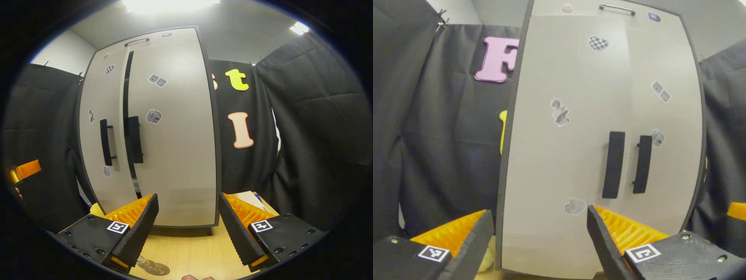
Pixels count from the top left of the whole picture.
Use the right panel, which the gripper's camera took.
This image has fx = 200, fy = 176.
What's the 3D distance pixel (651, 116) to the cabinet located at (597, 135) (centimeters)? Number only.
15.9
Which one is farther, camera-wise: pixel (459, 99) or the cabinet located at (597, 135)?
pixel (459, 99)
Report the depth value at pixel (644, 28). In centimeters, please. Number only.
45.7
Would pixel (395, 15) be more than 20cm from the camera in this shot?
yep
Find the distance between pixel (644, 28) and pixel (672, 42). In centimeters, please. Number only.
10.8
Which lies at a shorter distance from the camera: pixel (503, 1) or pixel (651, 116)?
pixel (651, 116)
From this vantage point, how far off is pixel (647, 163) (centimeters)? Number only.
41.3
